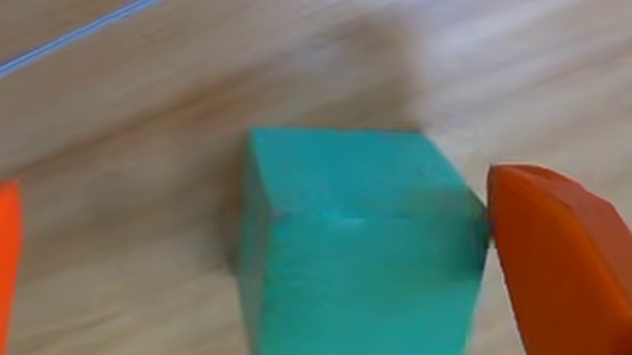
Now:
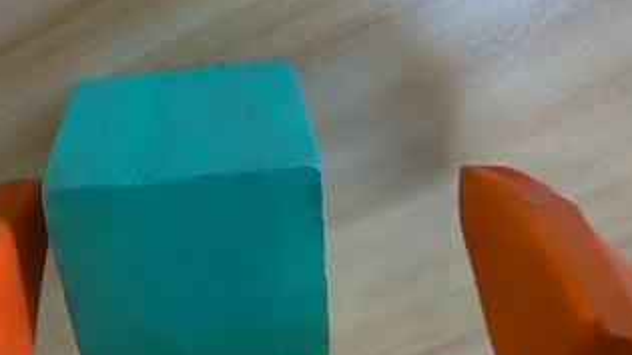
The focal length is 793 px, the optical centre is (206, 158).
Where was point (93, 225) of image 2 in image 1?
[301, 256]
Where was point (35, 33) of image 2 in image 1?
[206, 95]
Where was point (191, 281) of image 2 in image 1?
[369, 306]
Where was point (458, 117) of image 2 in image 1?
hidden
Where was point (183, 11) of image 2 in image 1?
[332, 84]
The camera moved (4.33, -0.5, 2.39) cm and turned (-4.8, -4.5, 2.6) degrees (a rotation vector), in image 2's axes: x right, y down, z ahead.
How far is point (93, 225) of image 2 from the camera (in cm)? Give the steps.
Same point in image 1: (301, 256)
Lens distortion: small
Corrected for the turn = (301, 256) rotated by (4.8, 4.5, -2.6) degrees = (367, 184)
Shift in x = 367 − 93 = 274 px
Pixels from centre = 367 − 206 = 161 px
Depth = (focal length × move right − pixels from centre × move ahead) / shift = (793 × 4.33 − 161 × 2.39) / 274 = (3433.69 − 384.79) / 274 = 3048.9 / 274 = 11.1 cm
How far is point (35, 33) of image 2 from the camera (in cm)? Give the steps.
Same point in image 1: (206, 95)
Lens distortion: small
Corrected for the turn = (206, 95) rotated by (4.8, 4.5, -2.6) degrees = (264, 26)
Shift in x = 264 − 35 = 229 px
Pixels from centre = 264 − 206 = 58 px
Depth = (focal length × move right − pixels from centre × move ahead) / shift = (793 × 4.33 − 58 × 2.39) / 229 = (3433.69 − 138.62) / 229 = 3295.07 / 229 = 14.4 cm
